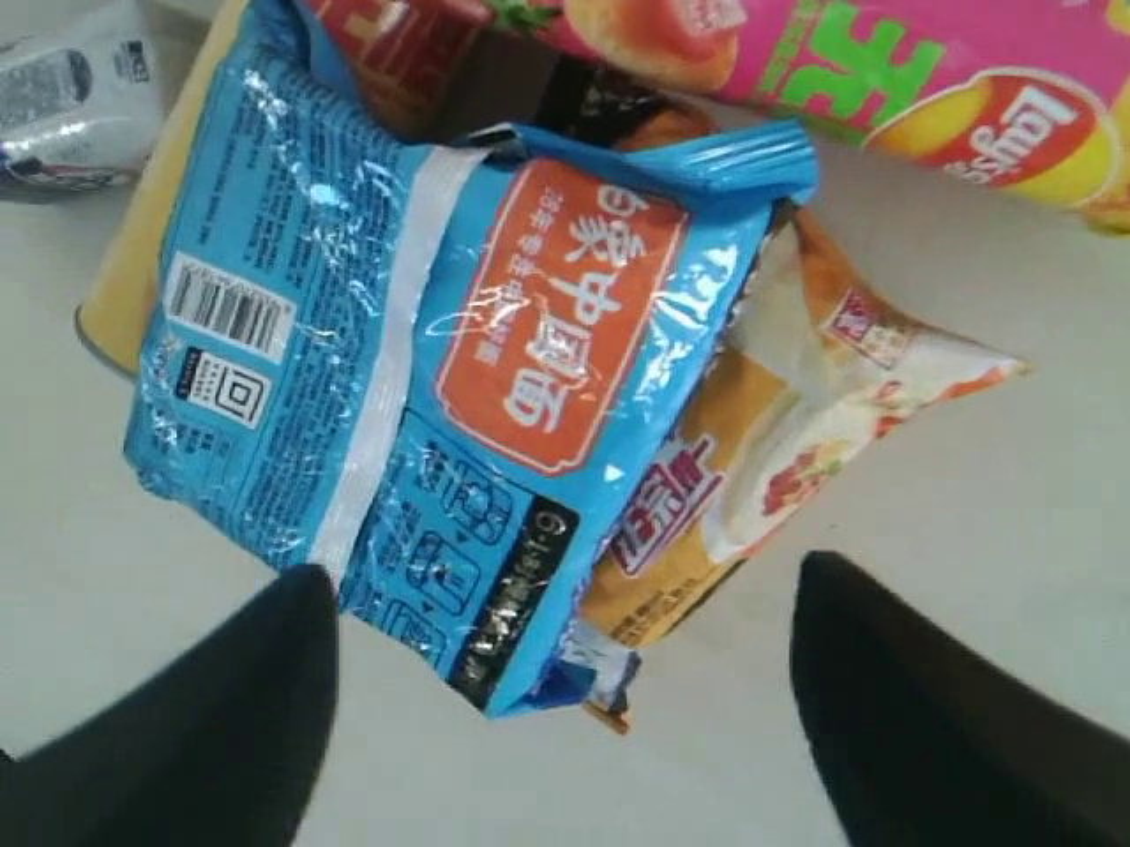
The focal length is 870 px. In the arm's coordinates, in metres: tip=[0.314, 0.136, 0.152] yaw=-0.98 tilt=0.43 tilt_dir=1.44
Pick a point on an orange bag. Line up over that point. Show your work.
Orange bag: pixel (795, 443)
Spot straight below the gripper: (675, 500)
Error right in the image ~ 0.026 m
Error up in the image ~ 0.016 m
Image right, in the arm's axes = (cos(yaw), sin(yaw)) = (cos(-0.98), sin(-0.98)) = (0.557, -0.830)
Image up, in the arm's axes = (-sin(yaw), cos(yaw)) = (0.830, 0.557)
Move = error right * image right + error up * image up = 0.026 * (0.557, -0.830) + 0.016 * (0.830, 0.557) = (0.028, -0.013) m
New position = tip + move = (0.314, 0.136) + (0.028, -0.013) = (0.342, 0.123) m
Length of the move = sqrt(0.028**2 + (-0.013)**2) = 0.031 m
Already lined up (within 0.02 m)? 0.031 >= 0.02, so no
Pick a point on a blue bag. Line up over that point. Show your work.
Blue bag: pixel (426, 371)
Spot straight below the gripper: (675, 500)
Error right in the image ~ -0.052 m
Error up in the image ~ 0.030 m
Image right, in the arm's axes = (cos(yaw), sin(yaw)) = (cos(-0.98), sin(-0.98)) = (0.557, -0.830)
Image up, in the arm's axes = (-sin(yaw), cos(yaw)) = (0.830, 0.557)
Move = error right * image right + error up * image up = -0.052 * (0.557, -0.830) + 0.030 * (0.830, 0.557) = (-0.004, 0.060) m
New position = tip + move = (0.314, 0.136) + (-0.004, 0.060) = (0.310, 0.196) m
Length of the move = sqrt((-0.004)**2 + 0.060**2) = 0.060 m
Already lined up (within 0.02 m)? 0.060 >= 0.02, so no
